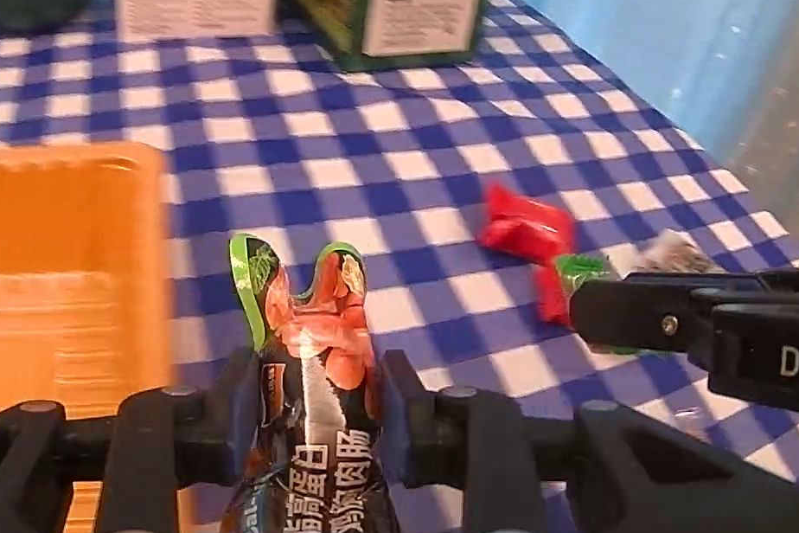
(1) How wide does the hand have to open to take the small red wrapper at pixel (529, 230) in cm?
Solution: approx. 3.4cm
